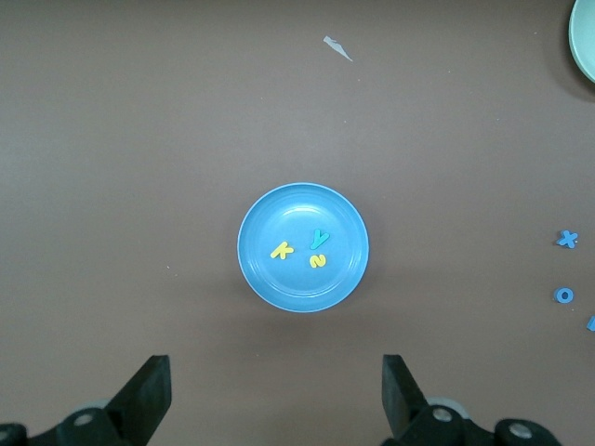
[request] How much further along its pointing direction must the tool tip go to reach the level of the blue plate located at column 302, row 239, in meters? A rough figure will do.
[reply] Roughly 0.40 meters.
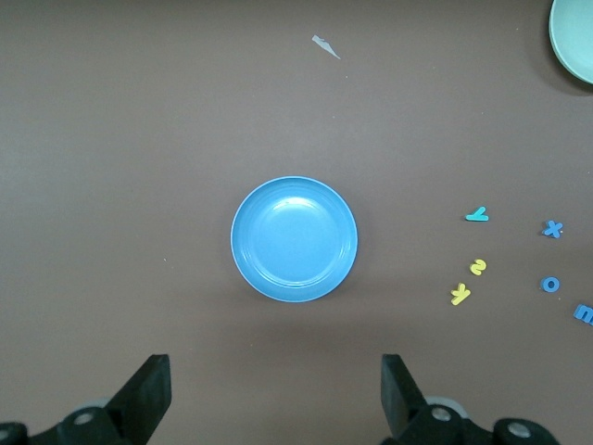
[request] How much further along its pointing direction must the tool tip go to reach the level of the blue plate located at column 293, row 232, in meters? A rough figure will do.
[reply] Roughly 0.41 meters.
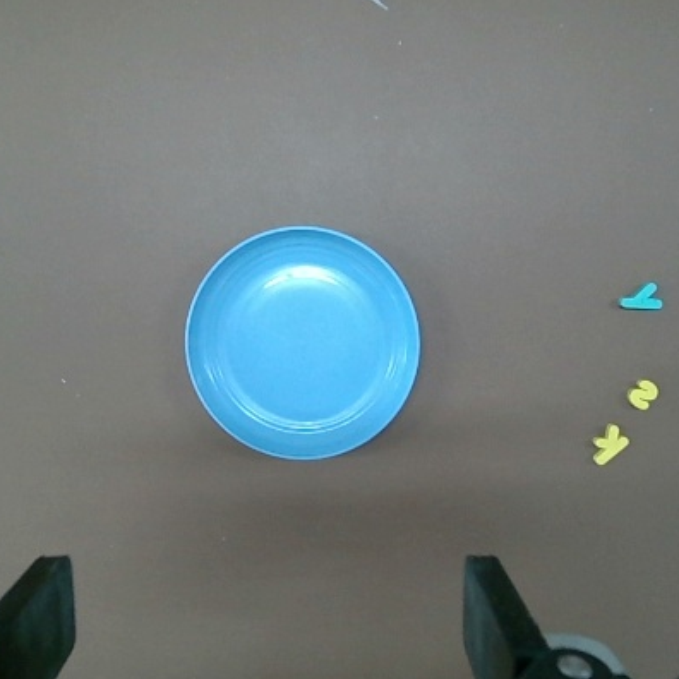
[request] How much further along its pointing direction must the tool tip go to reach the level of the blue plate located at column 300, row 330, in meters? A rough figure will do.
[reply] Roughly 0.41 meters.
